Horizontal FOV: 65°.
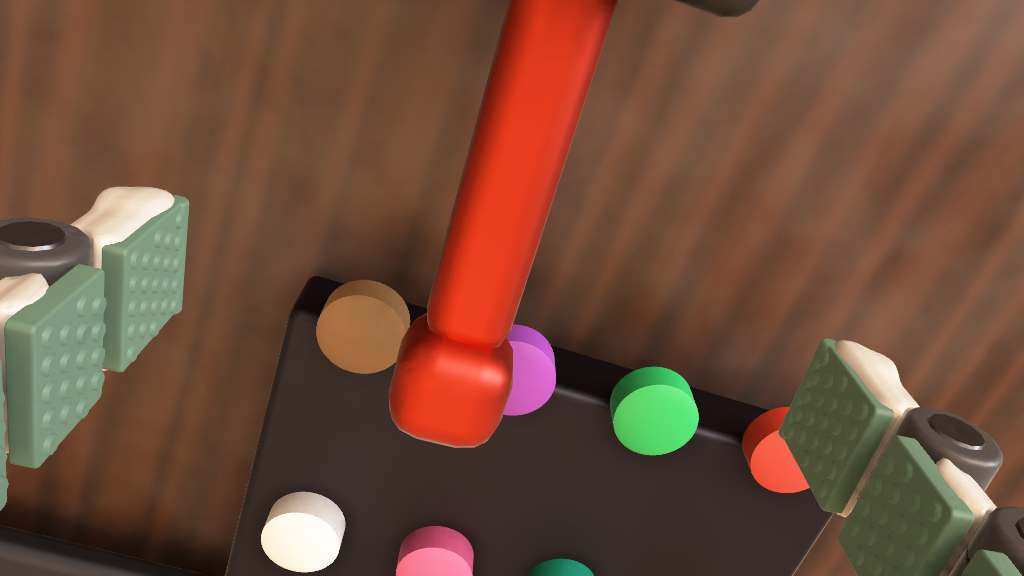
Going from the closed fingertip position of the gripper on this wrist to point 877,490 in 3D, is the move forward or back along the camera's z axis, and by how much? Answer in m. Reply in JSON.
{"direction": "back", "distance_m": 0.025}

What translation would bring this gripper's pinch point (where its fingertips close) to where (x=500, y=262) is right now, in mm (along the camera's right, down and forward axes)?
(-1, -12, 37)

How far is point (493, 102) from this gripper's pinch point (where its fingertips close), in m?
0.05

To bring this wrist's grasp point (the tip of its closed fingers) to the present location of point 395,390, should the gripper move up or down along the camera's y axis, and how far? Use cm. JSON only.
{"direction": "down", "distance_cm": 1.9}

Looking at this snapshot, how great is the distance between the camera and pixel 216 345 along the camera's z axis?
0.993 ft

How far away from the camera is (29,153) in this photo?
0.27 m

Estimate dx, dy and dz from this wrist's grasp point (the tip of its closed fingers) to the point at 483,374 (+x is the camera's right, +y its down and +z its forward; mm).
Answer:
(-5, 15, 44)

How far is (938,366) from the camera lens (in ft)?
1.00

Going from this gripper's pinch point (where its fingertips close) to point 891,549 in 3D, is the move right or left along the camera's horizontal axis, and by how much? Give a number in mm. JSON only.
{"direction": "right", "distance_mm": 57}

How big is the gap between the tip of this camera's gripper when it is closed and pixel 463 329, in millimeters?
46

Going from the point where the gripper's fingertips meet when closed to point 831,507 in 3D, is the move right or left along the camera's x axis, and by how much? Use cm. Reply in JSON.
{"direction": "right", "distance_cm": 5.6}

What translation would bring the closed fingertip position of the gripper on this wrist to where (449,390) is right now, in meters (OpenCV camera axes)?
(-0.014, 0.018, 0.044)

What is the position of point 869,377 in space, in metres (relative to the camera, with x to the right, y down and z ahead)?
(0.061, 0.015, 0.138)

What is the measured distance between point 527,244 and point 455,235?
0.02m

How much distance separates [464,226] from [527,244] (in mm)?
15

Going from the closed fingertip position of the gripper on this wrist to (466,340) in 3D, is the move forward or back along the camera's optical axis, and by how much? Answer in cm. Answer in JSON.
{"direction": "forward", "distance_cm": 4.7}

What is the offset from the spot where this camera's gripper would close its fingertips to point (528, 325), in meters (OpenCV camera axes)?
(0.008, 0.008, 0.149)

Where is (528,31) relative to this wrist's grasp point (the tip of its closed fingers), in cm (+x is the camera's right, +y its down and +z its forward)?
(0.5, -5.9, 1.6)

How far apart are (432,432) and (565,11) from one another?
0.339 feet

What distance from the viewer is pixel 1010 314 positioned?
11.65 inches
